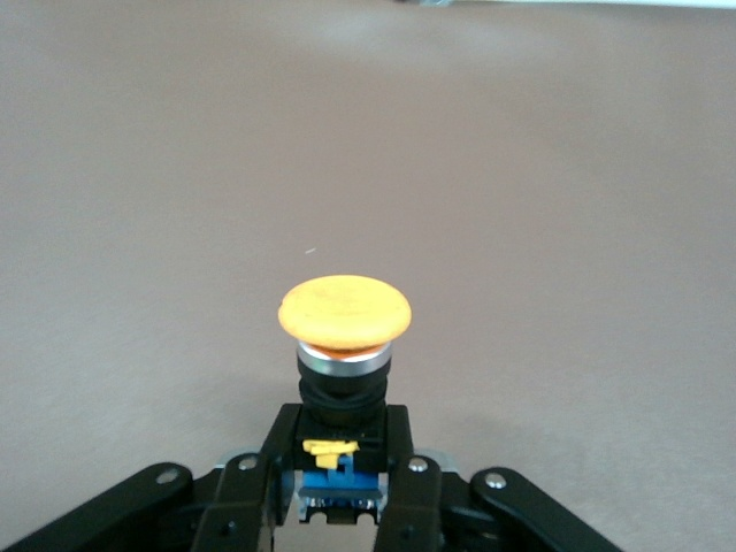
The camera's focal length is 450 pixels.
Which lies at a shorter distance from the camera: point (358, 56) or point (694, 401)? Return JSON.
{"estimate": "point (694, 401)"}

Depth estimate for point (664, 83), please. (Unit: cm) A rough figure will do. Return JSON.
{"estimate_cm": 32}

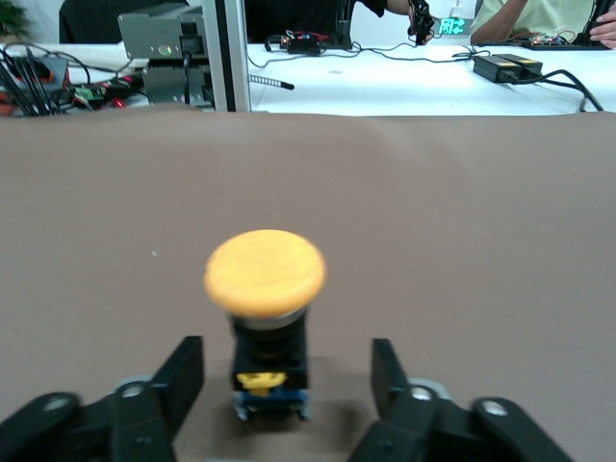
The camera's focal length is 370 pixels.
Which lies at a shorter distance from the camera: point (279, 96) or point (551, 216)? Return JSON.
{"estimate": "point (551, 216)"}

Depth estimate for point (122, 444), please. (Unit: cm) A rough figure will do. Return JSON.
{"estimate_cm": 9}

